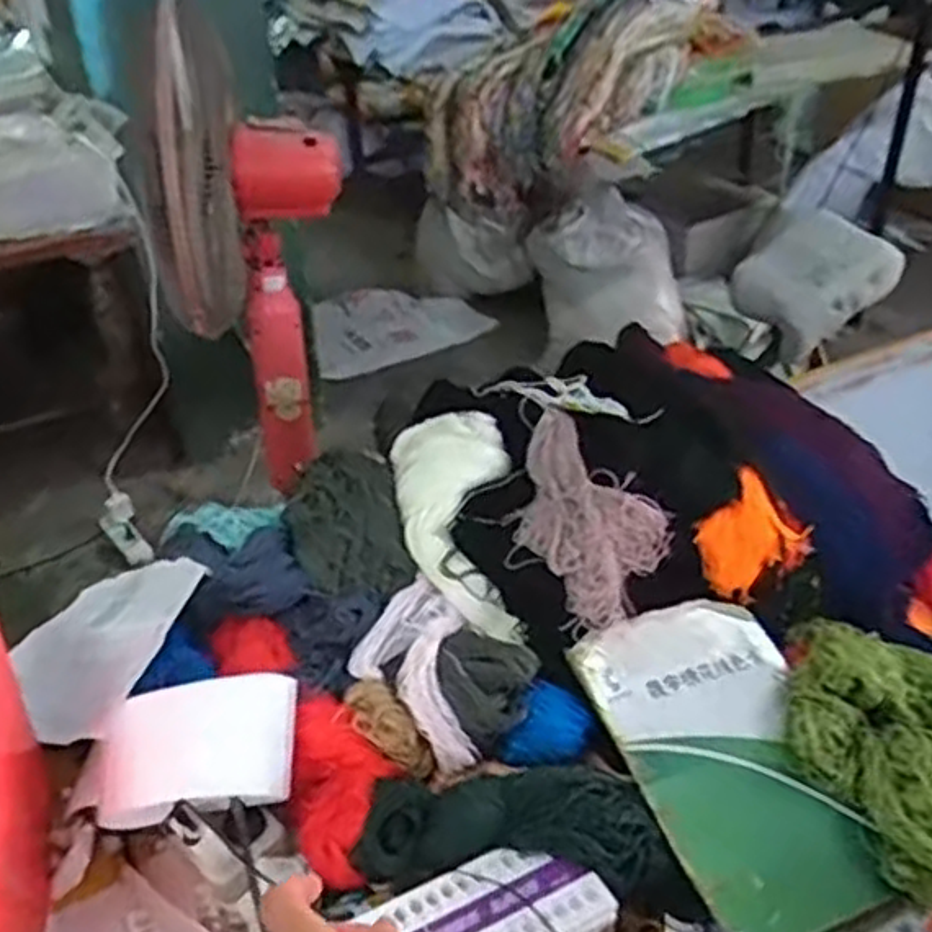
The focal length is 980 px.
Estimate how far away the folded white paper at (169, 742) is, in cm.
84.5
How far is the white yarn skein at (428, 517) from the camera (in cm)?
101.1
